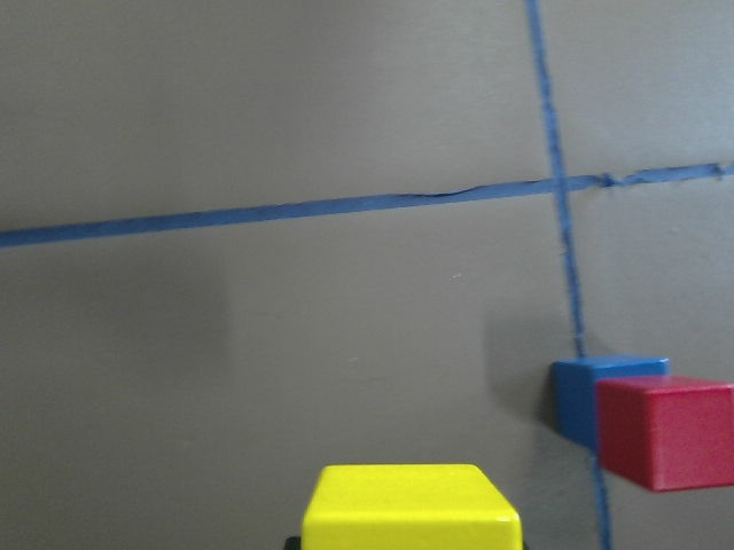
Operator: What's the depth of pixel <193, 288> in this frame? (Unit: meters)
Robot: 0.333 meters.
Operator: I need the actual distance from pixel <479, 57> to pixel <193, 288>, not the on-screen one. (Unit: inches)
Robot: 9.8 inches.
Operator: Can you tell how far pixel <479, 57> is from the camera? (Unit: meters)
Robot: 0.371 meters.
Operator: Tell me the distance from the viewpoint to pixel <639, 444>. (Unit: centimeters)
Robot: 26.6 centimeters.
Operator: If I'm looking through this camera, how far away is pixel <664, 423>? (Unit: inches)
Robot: 10.1 inches.
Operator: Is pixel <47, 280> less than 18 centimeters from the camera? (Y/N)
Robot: N.
